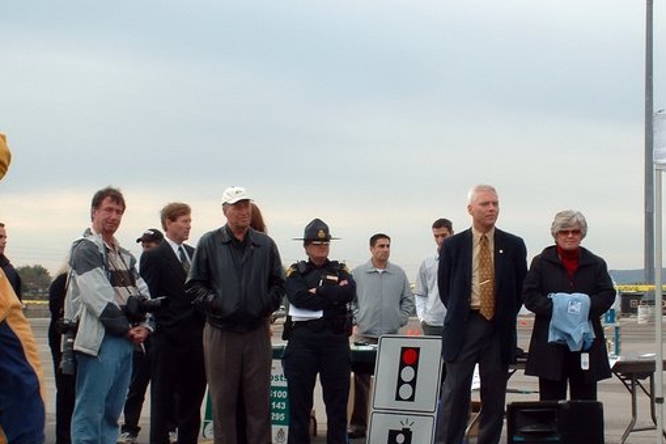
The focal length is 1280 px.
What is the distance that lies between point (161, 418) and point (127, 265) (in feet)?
5.47

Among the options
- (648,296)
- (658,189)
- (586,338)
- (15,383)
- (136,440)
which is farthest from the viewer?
(648,296)

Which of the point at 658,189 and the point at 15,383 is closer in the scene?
the point at 15,383

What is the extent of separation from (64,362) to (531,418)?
327 centimetres

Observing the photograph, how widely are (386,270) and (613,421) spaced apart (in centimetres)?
291

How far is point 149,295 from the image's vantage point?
10.3m

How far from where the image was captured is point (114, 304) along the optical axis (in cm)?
873

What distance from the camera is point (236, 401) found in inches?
389

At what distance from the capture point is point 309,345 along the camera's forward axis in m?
9.66

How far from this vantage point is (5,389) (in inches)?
151

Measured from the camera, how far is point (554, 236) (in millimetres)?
9520

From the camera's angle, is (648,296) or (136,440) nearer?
(136,440)

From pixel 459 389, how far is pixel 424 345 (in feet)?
4.63

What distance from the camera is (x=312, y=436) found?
478 inches

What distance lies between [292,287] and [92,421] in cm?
189

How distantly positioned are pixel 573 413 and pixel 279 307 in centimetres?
279

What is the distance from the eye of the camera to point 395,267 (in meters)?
12.8

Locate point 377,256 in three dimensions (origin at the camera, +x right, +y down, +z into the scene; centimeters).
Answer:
(44, 34, 1263)

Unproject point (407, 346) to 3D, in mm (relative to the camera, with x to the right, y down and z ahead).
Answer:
(618, 1030, 10626)

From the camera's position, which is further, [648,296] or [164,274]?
[648,296]

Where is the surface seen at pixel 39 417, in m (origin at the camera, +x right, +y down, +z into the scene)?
(-0.91, 0.61, 3.97)

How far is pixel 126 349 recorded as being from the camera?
882 cm

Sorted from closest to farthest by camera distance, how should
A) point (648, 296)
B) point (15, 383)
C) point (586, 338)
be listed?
point (15, 383)
point (586, 338)
point (648, 296)
